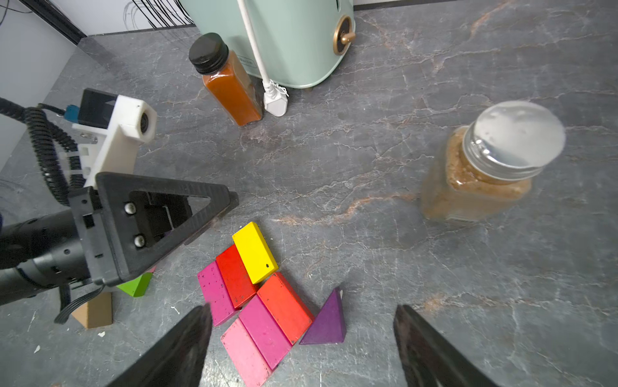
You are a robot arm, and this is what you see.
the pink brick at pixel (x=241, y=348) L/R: left
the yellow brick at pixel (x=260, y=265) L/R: left
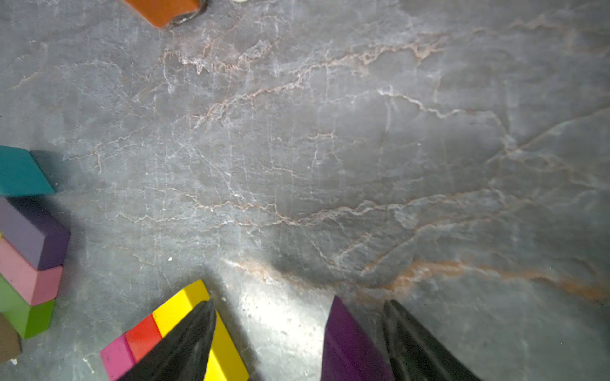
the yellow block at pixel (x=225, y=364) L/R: left
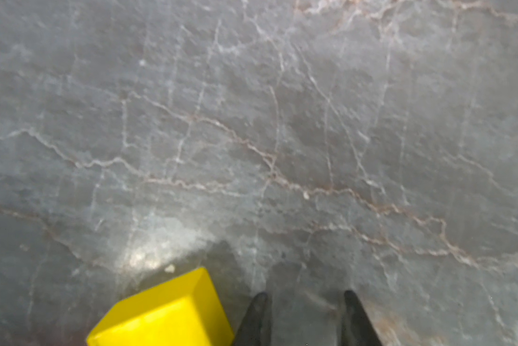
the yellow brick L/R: left
